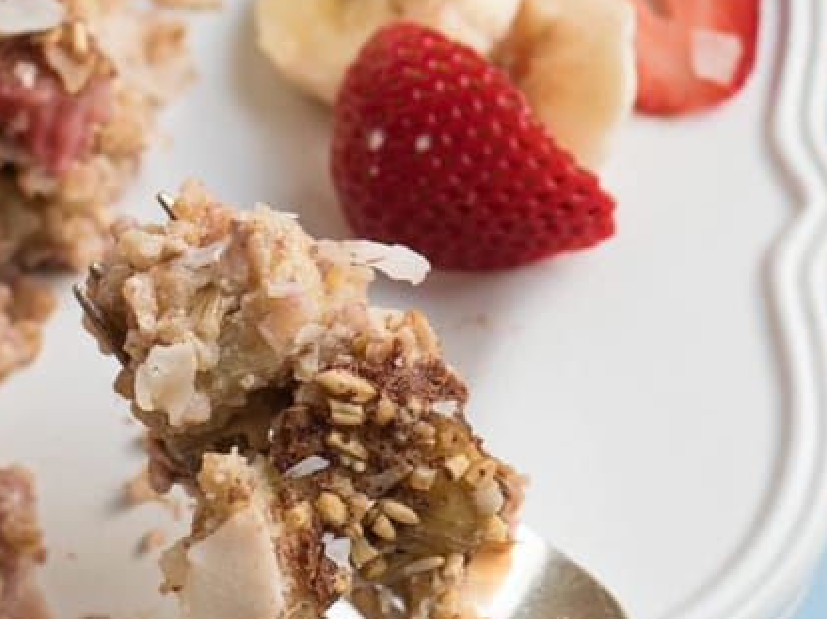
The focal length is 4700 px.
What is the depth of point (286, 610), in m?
0.536
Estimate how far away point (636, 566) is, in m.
0.556
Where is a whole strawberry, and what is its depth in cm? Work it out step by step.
Position in the image: (456, 158)
Edge pixels: (344, 78), (596, 244)
Apparent span = √((596 - 344)² + (244 - 78)²) = 302 px
Real span ≈ 3.7 cm
Depth = focal length × real span / apparent span = 4700 × 3.7 / 302 = 57.6 cm
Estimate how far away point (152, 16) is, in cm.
61.8
